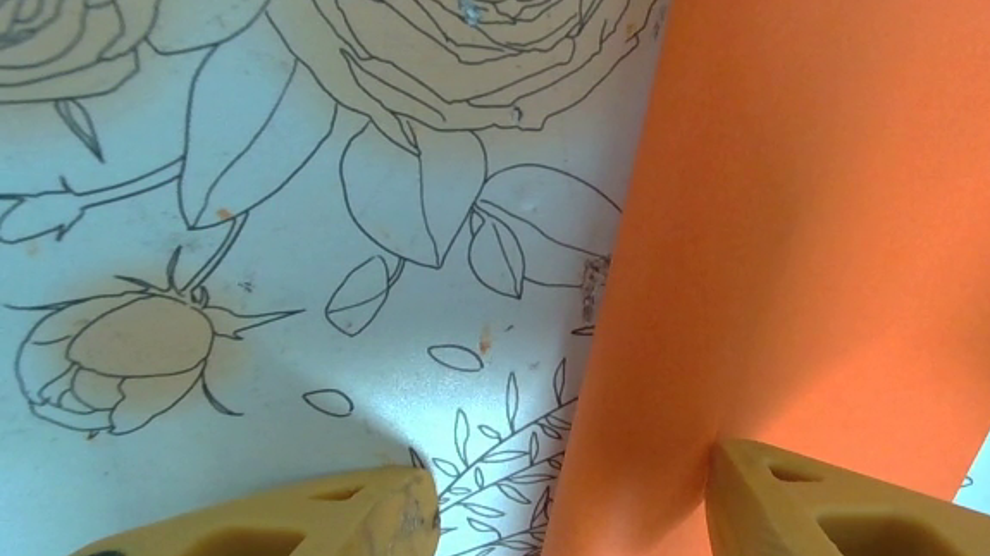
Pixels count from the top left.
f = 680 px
Q: The gripper must shift which way to line up with the orange strip at (866, 193), left or right?
A: right
Q: The gripper must shift which way to line up with the paper at (327, 55), left or right?
A: left
Q: What vertical correction in the tool frame aligns the tool tip with the paper at (327, 55)? No need to be exact. Don't use digits.
A: up: six centimetres
